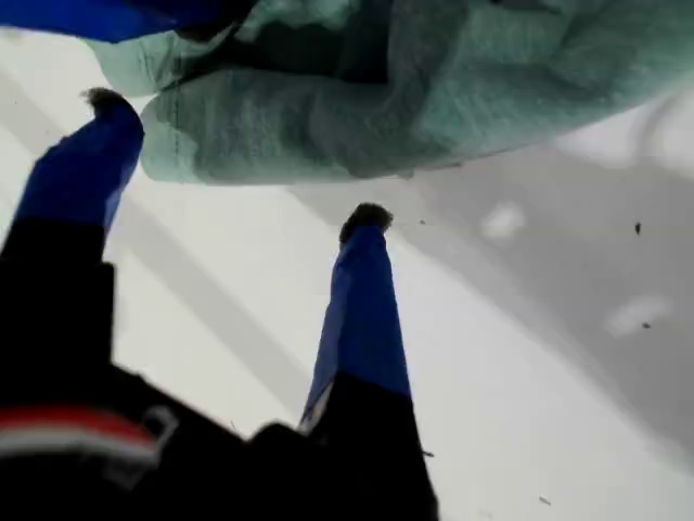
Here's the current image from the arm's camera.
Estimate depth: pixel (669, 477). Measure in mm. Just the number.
179

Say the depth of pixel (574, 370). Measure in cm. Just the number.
17.3

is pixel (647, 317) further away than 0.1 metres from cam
Yes.

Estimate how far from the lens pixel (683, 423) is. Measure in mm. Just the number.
165

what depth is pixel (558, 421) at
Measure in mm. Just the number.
187

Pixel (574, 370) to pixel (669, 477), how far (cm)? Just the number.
5.1

